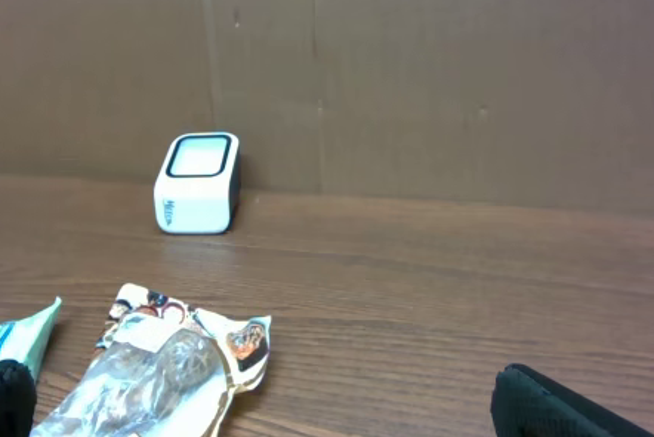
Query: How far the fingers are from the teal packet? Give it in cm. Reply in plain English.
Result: 34.1 centimeters.
